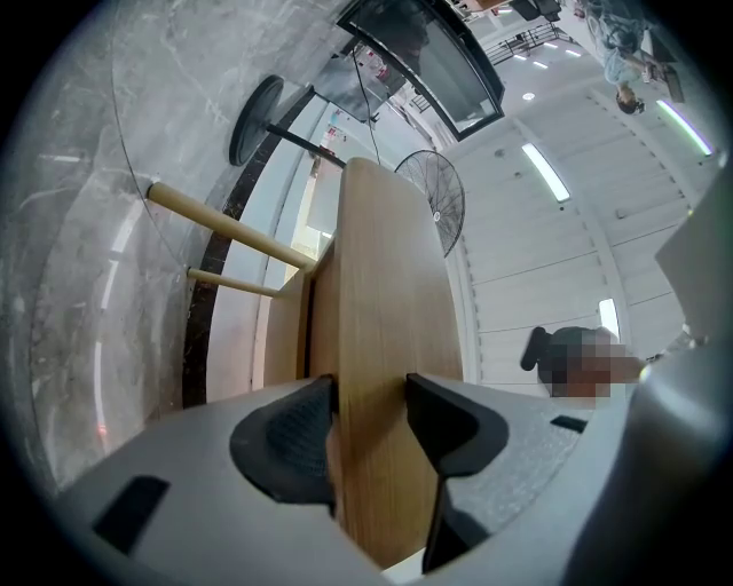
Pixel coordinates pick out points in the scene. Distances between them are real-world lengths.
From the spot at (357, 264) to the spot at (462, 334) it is 243 centimeters.
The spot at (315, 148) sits 61 centimeters from the camera.
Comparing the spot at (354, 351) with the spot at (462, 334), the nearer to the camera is the spot at (354, 351).
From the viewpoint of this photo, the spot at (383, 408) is 9 centimeters away.
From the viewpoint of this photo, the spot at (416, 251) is 13 centimeters away.
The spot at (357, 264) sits 11 centimeters from the camera.
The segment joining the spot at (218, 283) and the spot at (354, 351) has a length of 63 centimeters.
